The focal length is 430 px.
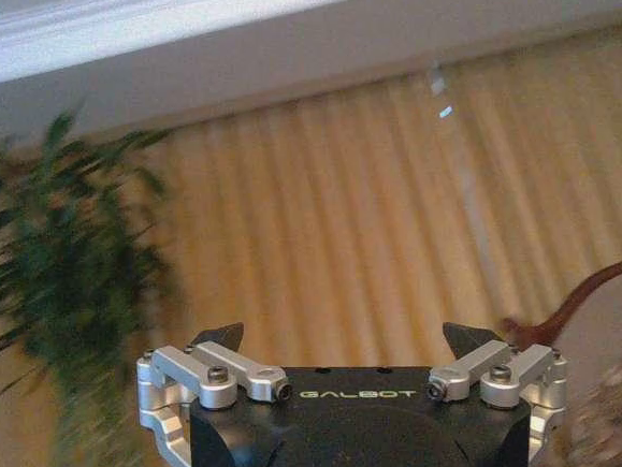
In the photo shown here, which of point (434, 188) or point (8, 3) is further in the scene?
point (434, 188)

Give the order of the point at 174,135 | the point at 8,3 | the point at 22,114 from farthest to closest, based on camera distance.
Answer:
the point at 174,135, the point at 22,114, the point at 8,3

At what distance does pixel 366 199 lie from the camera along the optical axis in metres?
2.25

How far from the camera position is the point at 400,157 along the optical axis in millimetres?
2281

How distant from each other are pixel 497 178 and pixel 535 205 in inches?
9.42

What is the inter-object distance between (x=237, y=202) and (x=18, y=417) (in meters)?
1.55

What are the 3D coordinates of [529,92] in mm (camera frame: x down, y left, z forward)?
(-789, -1222, 2317)

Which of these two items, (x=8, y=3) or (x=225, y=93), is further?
(x=225, y=93)

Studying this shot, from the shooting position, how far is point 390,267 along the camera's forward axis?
2.17m

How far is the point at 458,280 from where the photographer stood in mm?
2114

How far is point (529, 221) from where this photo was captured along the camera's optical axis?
2174 millimetres

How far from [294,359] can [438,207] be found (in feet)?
3.53

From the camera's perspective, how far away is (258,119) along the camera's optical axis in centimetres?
240.7

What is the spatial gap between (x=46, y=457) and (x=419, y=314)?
1944 millimetres

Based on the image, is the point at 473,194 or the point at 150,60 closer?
the point at 150,60

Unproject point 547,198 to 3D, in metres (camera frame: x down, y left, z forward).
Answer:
(-0.188, -1.254, 2.193)

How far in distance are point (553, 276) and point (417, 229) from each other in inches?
28.91

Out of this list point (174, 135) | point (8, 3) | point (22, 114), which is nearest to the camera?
point (8, 3)

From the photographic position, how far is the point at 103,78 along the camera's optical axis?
178.4cm

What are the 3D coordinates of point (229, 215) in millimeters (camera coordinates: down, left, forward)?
(-99, 440, 2308)

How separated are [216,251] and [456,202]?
1294 millimetres

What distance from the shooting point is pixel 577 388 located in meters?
1.40

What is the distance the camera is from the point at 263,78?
204.7 centimetres
